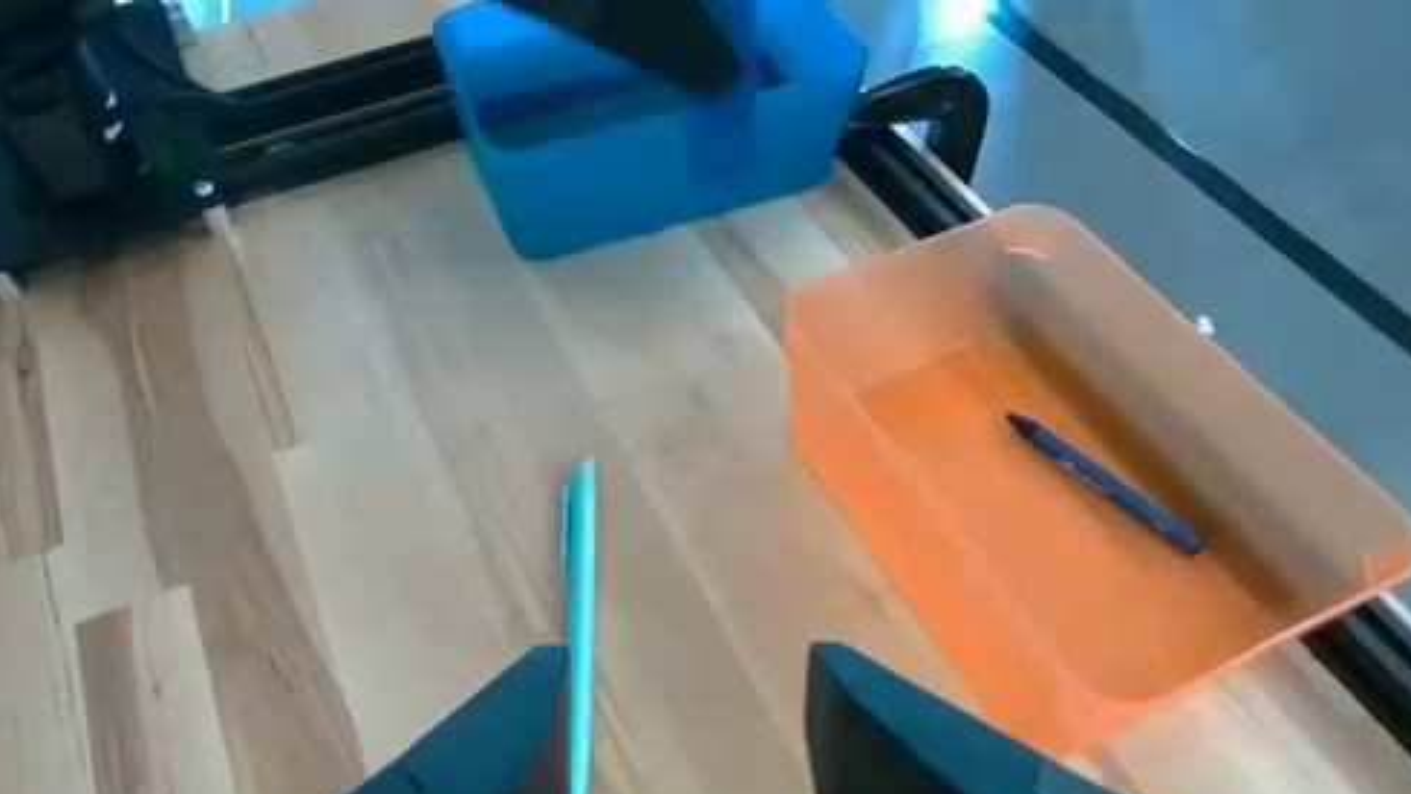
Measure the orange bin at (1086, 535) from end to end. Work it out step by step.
True size ≈ 19.3 cm
Edge pixels: (915, 244), (1229, 669)
Size in the image = √((1229 − 915)² + (669 − 244)²) = 528 px
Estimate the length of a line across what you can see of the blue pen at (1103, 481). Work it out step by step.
True size ≈ 8.9 cm
Edge pixels: (1007, 415), (1202, 550)
Size in the image = √((1202 − 1007)² + (550 − 415)²) = 237 px
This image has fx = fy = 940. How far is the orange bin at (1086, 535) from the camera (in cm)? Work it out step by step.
Depth = focal length × true size ÷ size in the image = 940 × 19.3 ÷ 528 = 34.4 cm
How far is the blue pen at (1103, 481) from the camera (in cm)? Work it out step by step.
Depth = focal length × true size ÷ size in the image = 940 × 8.9 ÷ 237 = 35.3 cm
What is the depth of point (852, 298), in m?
0.36
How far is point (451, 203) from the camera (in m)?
0.49
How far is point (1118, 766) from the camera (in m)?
0.31
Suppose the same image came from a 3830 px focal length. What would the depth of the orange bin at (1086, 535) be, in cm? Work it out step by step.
Depth = focal length × true size ÷ size in the image = 3830 × 19.3 ÷ 528 = 140.0 cm
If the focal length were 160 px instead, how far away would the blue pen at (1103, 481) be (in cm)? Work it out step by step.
Depth = focal length × true size ÷ size in the image = 160 × 8.9 ÷ 237 = 6.0 cm
